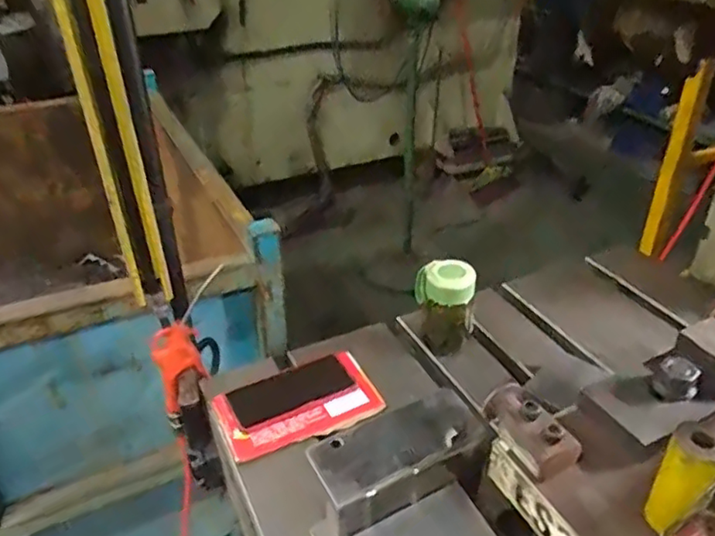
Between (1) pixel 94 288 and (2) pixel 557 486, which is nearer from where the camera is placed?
(2) pixel 557 486

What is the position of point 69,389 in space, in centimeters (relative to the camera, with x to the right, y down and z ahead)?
(-51.3, 21.7, 110.6)

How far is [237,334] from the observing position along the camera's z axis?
116.0 cm

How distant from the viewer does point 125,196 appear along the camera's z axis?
2.565 ft

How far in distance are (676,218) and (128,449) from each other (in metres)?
1.186

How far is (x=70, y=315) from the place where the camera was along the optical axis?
3.307ft

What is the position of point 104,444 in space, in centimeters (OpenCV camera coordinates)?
(-49.3, 34.5, 121.2)

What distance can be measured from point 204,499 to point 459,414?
1.024 m

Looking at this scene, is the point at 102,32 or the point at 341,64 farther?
the point at 341,64

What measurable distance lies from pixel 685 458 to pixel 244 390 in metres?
0.539

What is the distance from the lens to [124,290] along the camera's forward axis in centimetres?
100.7

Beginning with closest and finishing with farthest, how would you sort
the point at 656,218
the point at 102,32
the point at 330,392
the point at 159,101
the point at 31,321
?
the point at 102,32, the point at 330,392, the point at 31,321, the point at 656,218, the point at 159,101

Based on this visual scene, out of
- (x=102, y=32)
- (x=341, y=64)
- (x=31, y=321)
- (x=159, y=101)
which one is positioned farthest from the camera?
(x=341, y=64)

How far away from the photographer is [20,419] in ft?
3.615

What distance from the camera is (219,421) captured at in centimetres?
77.3

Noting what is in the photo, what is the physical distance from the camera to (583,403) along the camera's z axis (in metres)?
0.623

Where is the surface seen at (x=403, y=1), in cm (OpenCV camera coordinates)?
(18.1, -104.7, 244.0)

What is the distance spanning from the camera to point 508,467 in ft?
1.911

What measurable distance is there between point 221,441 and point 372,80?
7.468ft

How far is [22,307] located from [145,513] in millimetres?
586

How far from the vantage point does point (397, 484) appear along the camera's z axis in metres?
0.567

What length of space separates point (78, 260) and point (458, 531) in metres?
1.847

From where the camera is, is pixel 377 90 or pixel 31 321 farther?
pixel 377 90
